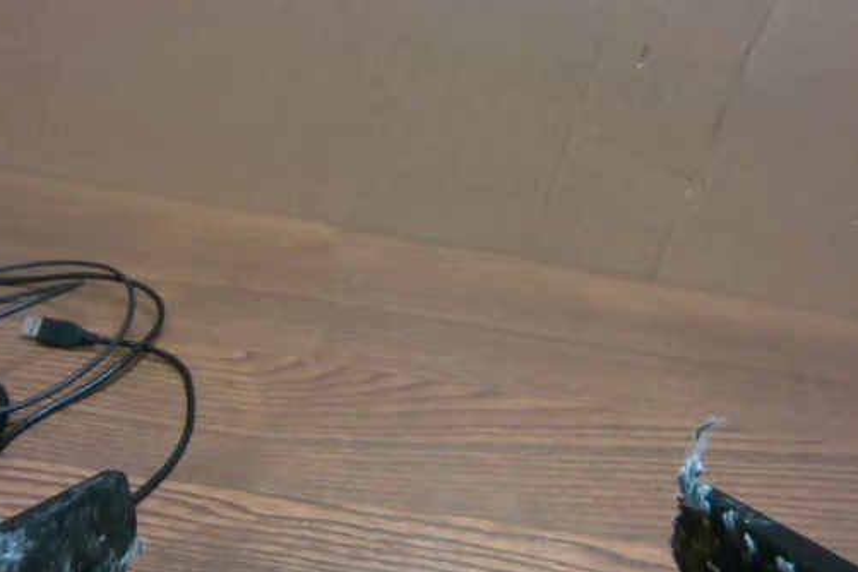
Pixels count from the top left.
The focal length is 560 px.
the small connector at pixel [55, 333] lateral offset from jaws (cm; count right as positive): -23.4
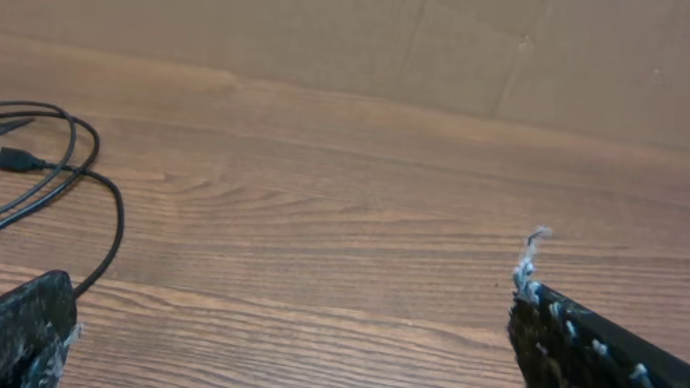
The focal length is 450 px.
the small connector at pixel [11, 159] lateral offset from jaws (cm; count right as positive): -23.4
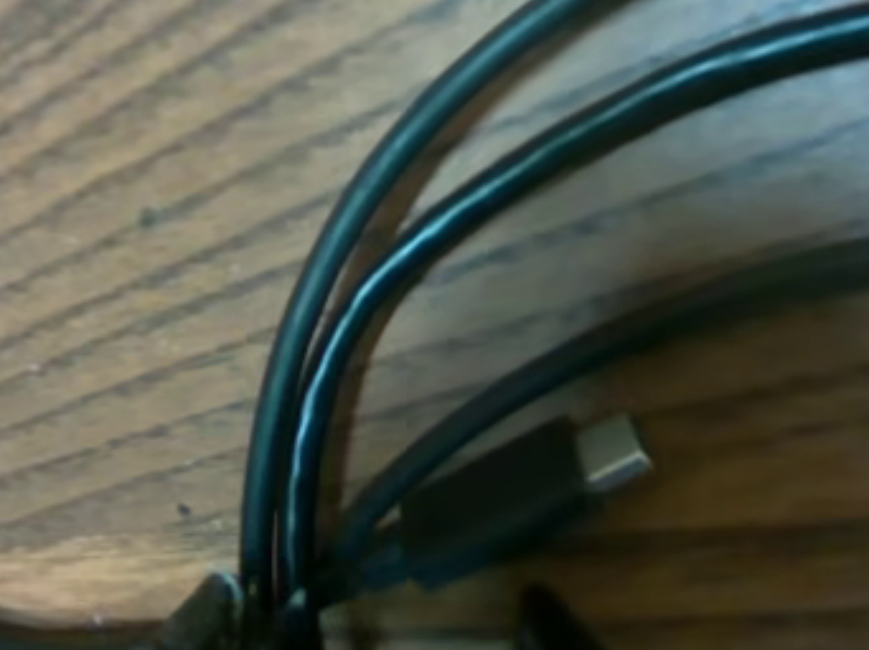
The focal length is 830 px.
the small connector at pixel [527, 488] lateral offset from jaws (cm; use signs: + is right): +1.4
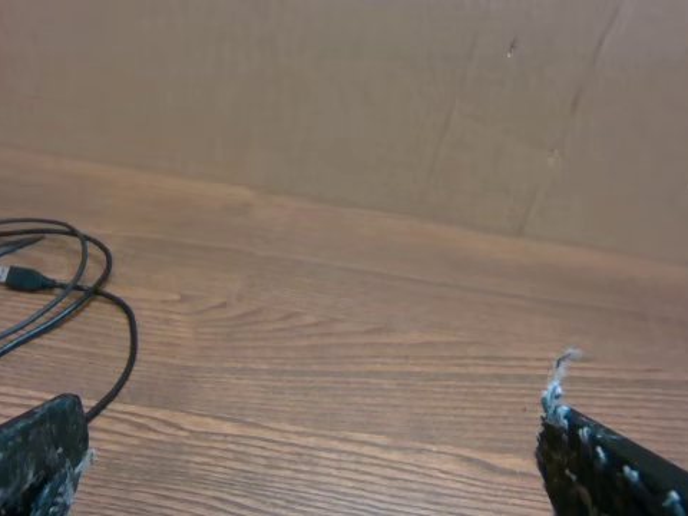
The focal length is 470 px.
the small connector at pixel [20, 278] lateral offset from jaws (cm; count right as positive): -23.4
